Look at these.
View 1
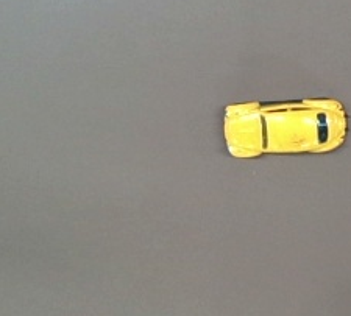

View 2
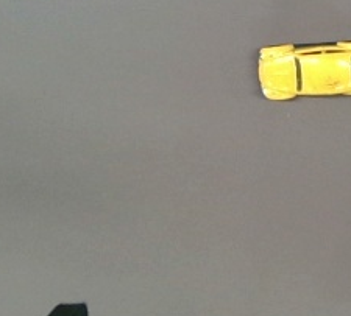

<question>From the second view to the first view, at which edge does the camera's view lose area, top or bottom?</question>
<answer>bottom</answer>
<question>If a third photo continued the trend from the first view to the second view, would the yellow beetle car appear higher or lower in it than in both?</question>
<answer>higher</answer>
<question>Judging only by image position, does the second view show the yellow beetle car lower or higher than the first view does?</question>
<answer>higher</answer>
